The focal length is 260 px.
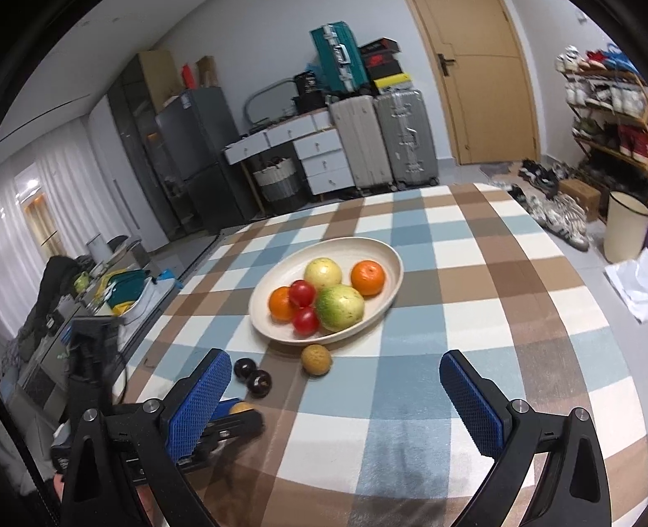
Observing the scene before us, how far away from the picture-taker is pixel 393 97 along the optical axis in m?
1.402

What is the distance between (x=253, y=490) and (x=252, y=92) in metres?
2.661

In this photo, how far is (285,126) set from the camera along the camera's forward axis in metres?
1.720

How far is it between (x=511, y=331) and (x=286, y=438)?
0.748 feet

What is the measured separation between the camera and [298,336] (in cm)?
27.6

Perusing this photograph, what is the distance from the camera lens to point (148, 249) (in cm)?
297.3

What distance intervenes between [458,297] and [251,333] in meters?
0.254

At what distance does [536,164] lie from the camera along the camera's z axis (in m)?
1.336

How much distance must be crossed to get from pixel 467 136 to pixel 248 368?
2.400m

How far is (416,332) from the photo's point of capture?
0.233 metres

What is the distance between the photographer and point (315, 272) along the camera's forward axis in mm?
293

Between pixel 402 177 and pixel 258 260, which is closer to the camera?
pixel 258 260

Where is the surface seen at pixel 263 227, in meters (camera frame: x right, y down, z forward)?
(-0.157, -0.095, 0.648)

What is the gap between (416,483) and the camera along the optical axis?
0.117 meters

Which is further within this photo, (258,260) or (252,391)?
(258,260)

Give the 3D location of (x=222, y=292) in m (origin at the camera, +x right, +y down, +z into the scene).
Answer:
(-0.183, 0.049, 0.431)

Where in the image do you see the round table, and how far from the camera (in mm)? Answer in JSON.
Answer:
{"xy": [511, 310], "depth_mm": 207}

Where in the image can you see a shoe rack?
[606,106]

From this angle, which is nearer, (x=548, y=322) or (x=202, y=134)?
(x=548, y=322)
